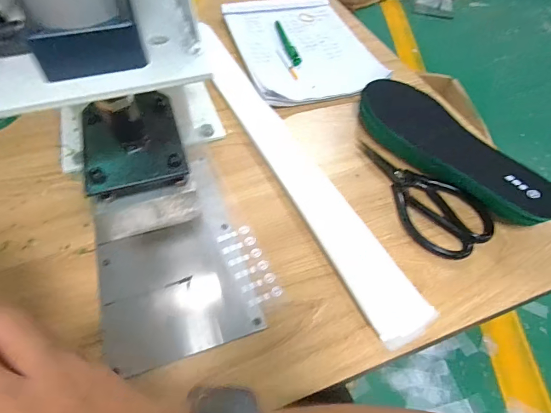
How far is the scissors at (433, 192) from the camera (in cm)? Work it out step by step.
Opposite edges: (367, 156), (493, 220)
Actual size across the view ~ 16.8 cm
Apparent size = sqrt((493 - 367)**2 + (220 - 156)**2) = 141 px
Focal length ~ 350 px
Depth = focal length * actual size / apparent size = 350 * 16.8 / 141 = 41.7 cm
